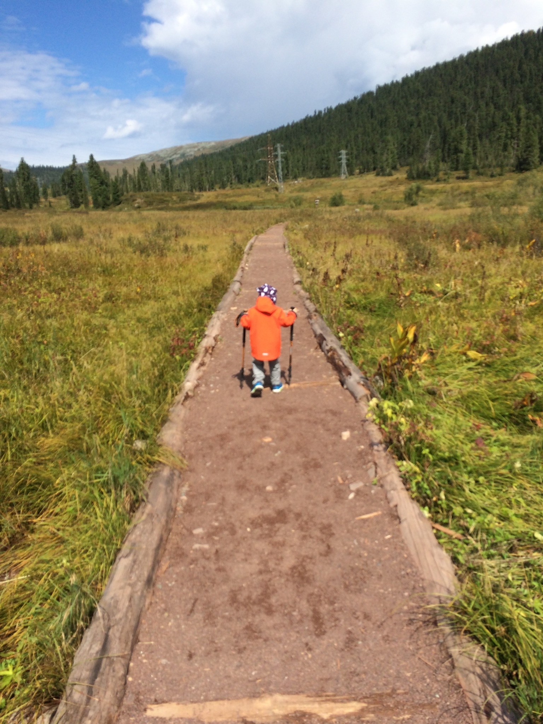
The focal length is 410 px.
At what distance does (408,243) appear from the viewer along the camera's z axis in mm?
14344

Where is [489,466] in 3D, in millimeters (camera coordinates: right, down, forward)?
(1954, 932, 3689)

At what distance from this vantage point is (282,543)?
10.9 feet

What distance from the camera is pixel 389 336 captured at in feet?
22.8

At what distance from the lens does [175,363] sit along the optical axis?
644cm

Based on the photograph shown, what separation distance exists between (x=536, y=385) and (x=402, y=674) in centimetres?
374

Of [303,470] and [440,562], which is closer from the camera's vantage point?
[440,562]

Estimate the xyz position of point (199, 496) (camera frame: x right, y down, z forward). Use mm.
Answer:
(-681, 1282, 3918)

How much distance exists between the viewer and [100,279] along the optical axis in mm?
11047

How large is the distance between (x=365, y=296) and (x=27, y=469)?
7.42 meters

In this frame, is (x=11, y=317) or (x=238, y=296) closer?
(x=11, y=317)

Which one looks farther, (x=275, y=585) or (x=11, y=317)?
(x=11, y=317)

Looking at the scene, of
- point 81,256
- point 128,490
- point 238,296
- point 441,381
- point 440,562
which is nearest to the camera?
point 440,562

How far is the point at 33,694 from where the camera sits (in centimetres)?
215

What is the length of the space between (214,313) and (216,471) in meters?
5.27

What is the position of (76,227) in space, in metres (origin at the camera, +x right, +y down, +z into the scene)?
(-9.80, -6.77, 20.75)

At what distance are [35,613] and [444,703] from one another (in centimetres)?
244

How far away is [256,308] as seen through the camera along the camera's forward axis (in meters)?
5.46

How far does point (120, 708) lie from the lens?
223 cm

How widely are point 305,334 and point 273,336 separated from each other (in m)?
2.81

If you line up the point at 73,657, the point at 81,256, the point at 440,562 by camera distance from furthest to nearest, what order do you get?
the point at 81,256
the point at 440,562
the point at 73,657

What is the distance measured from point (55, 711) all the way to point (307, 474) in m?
2.61

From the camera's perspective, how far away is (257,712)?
7.18 feet
